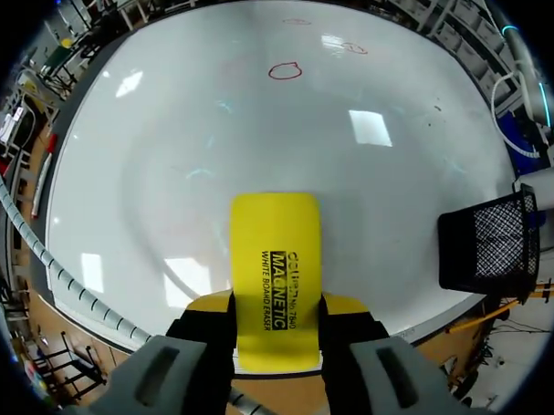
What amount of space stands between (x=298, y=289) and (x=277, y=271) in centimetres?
1.5

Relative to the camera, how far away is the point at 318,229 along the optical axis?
99 mm

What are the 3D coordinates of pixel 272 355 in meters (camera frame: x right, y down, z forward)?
(-0.003, 0.080, 0.082)

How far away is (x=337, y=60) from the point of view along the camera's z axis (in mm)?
170

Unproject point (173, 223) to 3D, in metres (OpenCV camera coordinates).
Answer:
(-0.077, 0.012, 0.128)

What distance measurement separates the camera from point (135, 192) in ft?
0.434

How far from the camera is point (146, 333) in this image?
108 mm

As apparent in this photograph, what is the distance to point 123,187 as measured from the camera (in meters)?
0.133

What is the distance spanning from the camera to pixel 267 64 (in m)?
0.164

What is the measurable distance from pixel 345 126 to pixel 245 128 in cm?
8.5

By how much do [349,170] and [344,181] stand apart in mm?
11

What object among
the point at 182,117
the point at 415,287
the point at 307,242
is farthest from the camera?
the point at 182,117

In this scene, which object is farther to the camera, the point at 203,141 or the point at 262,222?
the point at 203,141

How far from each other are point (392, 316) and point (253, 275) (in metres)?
0.122

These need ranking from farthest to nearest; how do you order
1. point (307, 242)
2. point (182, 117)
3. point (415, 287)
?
point (182, 117)
point (415, 287)
point (307, 242)

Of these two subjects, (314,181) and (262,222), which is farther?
(314,181)

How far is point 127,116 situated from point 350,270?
10.59 inches

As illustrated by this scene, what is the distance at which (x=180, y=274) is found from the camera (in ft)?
0.397

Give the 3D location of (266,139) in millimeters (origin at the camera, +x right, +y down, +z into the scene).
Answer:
(-9, -53, 143)

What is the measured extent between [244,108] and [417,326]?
0.249 meters

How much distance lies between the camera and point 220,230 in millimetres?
128

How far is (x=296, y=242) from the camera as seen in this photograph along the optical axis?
0.096m

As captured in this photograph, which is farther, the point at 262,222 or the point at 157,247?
the point at 157,247
